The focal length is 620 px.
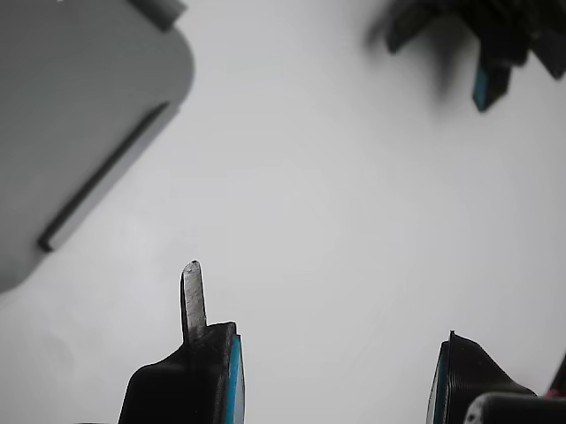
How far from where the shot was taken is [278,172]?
0.375 m

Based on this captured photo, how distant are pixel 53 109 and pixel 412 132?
26.7 cm

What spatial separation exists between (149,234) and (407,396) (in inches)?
8.62

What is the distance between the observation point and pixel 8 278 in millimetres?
240

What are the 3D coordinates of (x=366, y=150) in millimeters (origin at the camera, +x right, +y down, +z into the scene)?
(50, -51, 413)

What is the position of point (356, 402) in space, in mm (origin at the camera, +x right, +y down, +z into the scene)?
(43, 119, 395)

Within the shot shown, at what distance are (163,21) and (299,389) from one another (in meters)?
0.234

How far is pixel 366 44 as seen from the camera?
42.3cm

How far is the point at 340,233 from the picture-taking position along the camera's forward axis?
39.6 centimetres

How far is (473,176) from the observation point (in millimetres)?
468

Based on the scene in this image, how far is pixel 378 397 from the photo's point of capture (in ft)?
1.330

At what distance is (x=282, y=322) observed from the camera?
1.210ft

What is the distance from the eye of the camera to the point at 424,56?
1.484ft

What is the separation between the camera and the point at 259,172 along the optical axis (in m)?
0.369

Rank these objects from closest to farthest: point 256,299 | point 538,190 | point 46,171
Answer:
point 46,171
point 256,299
point 538,190

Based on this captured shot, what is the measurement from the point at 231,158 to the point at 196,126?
2.8cm

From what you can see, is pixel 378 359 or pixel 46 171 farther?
pixel 378 359

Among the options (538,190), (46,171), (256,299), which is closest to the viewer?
(46,171)

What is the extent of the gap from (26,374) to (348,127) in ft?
0.853

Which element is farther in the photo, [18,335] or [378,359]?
[378,359]

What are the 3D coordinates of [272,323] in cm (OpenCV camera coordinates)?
(-1.2, 5.9, 36.5)

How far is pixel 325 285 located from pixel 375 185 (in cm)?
8.0
